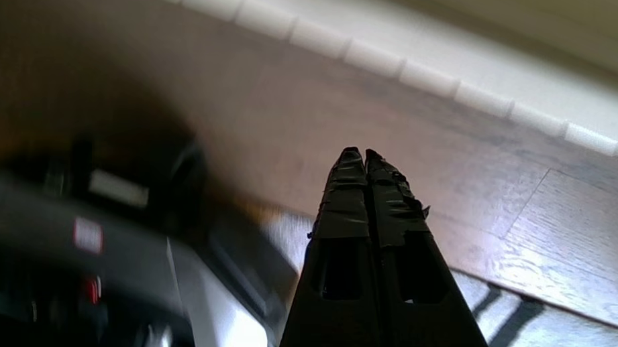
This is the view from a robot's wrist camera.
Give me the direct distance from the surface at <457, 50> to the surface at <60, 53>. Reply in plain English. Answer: I get 0.588 m.
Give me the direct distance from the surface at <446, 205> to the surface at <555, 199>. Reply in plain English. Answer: I get 0.150 m.
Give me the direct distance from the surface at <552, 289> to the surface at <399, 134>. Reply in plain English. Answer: I get 0.345 m.
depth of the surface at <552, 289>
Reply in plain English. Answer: Somewhere near 0.648 m.
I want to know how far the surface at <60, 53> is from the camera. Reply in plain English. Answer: Approximately 0.682 m.
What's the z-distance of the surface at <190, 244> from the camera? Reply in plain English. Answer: The camera is 0.460 m from the surface at <190, 244>.
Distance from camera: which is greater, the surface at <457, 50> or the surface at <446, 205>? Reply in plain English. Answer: The surface at <446, 205> is the farther one.
